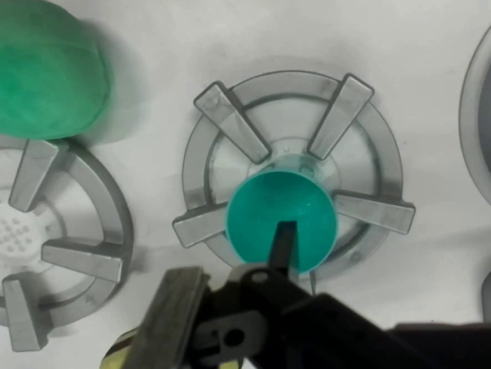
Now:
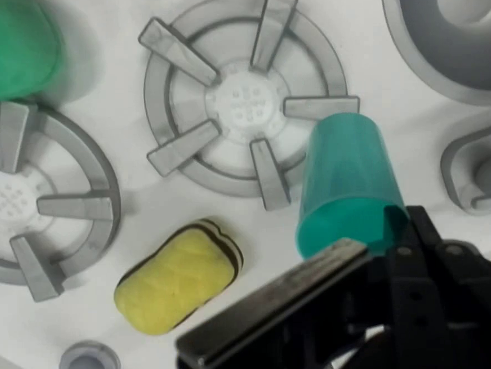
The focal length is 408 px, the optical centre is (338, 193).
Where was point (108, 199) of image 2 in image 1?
[119, 259]
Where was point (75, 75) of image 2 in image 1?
[116, 119]
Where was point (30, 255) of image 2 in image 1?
[20, 300]
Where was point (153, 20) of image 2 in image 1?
[214, 85]
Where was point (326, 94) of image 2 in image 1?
[378, 192]
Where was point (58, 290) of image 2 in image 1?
[41, 343]
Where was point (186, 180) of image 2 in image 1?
[208, 250]
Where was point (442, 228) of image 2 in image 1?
hidden
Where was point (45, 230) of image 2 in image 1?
[44, 272]
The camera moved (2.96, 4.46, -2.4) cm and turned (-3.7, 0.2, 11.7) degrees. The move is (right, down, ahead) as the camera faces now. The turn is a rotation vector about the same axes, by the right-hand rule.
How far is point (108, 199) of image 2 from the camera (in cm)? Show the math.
Match in image 1: (119, 259)
Lens distortion: small
Without the rotation = (119, 259) rotated by (3.7, -0.2, -11.7) degrees = (135, 275)
Shift in y = 275 - 199 = 76 px
Pixels from centre = 275 - 193 = 82 px
Depth = (focal length * move down - pixels from centre * move ahead) / shift = (408 * 4.46 - 82 * (-2.4)) / 76 = (1819.68 - (-196.8)) / 76 = 2016.48 / 76 = 26.5 cm
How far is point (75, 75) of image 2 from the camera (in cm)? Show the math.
Match in image 1: (116, 119)
Lens distortion: small
Without the rotation = (116, 119) rotated by (3.7, -0.2, -11.7) degrees = (99, 139)
Shift in y = 139 - 75 = 64 px
Pixels from centre = 139 - 193 = -54 px
Depth = (focal length * move down - pixels from centre * move ahead) / shift = (408 * 4.46 - (-54) * (-2.4)) / 64 = (1819.68 - 129.6) / 64 = 1690.08 / 64 = 26.4 cm
